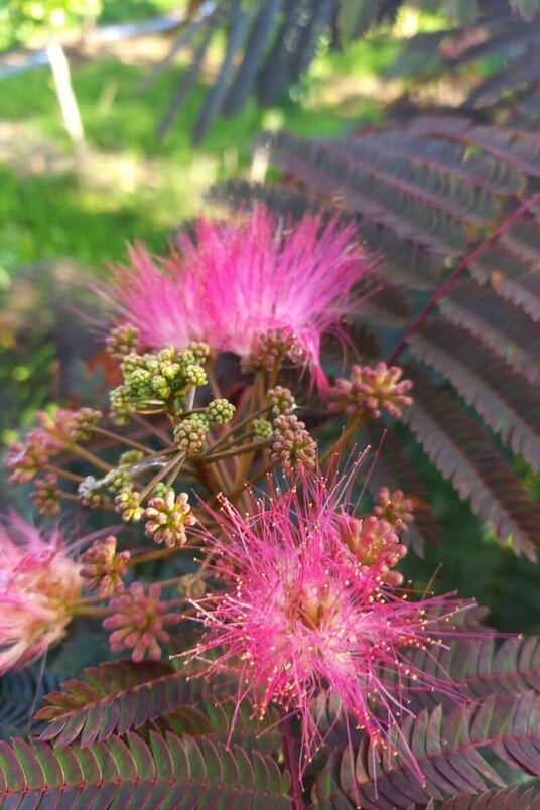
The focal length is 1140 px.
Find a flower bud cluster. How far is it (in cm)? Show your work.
Pixel: (156, 379)
Edges: (111, 401), (204, 357)
Size in pixels = √((204 − 111)² + (401 − 357)²) = 103 px
True size ≈ 1.6 cm
Distance from the camera = focal length × true size / size in pixels = 1140 × 1.6 / 103 = 17.7 cm
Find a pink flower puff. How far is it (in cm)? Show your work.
Pixel: (317, 619)
Edges: (218, 513), (420, 776)
Size in pixels = √((420 − 218)² + (776 − 513)²) = 332 px
True size ≈ 5.0 cm
Distance from the camera = focal length × true size / size in pixels = 1140 × 5.0 / 332 = 17.2 cm
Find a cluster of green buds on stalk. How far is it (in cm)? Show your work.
Pixel: (191, 466)
Edges: (40, 509), (409, 400)
Size in pixels = √((409 − 40)² + (509 − 400)²) = 385 px
True size ≈ 6.1 cm
Distance from the camera = focal length × true size / size in pixels = 1140 × 6.1 / 385 = 18.1 cm
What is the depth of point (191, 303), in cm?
19.9
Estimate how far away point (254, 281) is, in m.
0.197
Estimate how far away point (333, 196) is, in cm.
23.6
